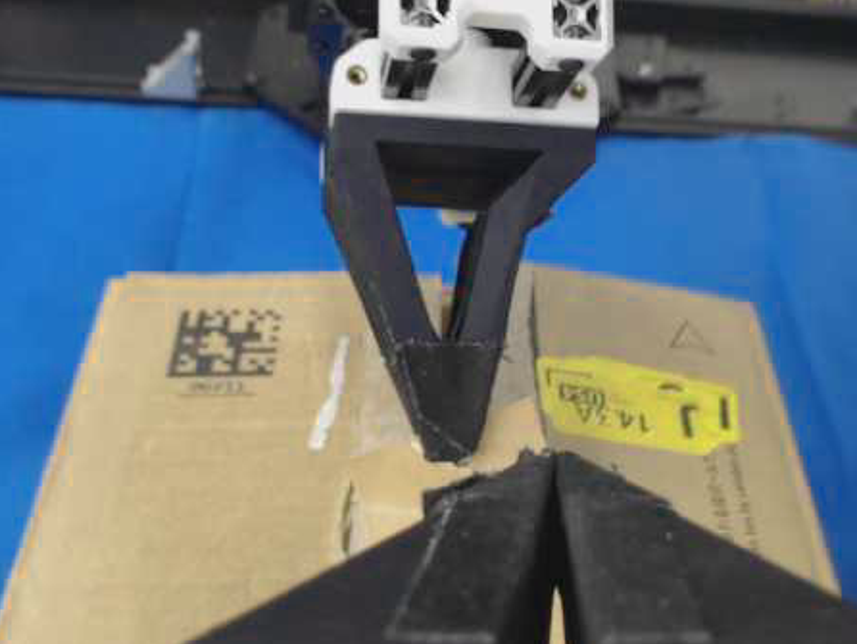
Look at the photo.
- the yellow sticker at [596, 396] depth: 36 centimeters
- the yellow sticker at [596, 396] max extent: 6 centimeters
